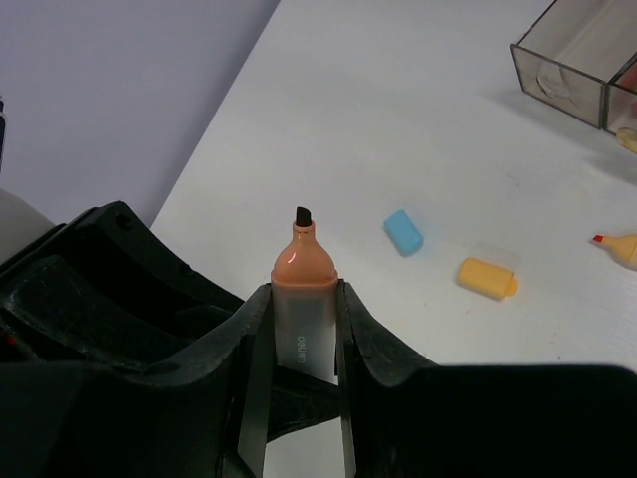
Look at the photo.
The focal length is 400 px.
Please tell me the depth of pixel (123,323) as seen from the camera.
13.5cm
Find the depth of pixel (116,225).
15.5cm
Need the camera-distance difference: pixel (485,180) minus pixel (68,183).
-19.1cm
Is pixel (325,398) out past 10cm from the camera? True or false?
true
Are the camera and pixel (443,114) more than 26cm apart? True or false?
true
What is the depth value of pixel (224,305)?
16.7cm
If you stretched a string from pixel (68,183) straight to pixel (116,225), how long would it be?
48.1cm
